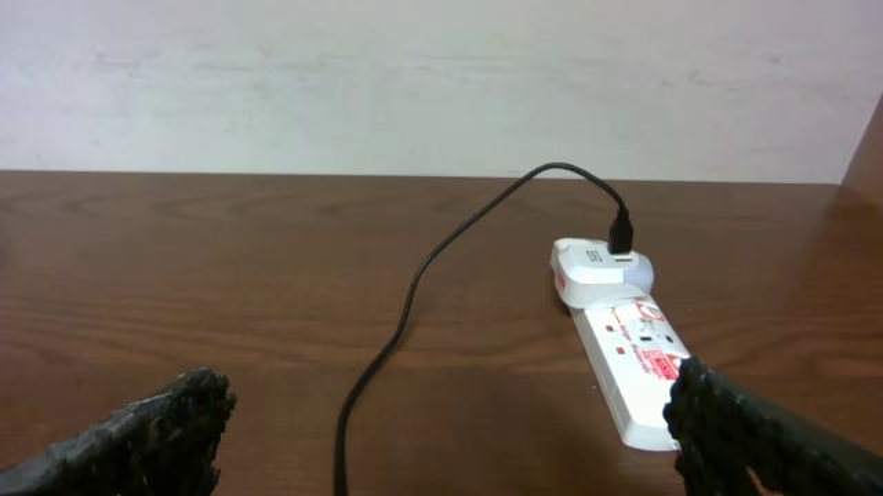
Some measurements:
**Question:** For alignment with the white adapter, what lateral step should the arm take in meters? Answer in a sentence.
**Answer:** The left-right offset of the white adapter with respect to the end effector is 0.129 meters to the right.

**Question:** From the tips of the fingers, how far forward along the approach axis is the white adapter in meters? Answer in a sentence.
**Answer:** The forward distance from the fingertips along the gripper's axis to the white adapter is 0.166 meters.

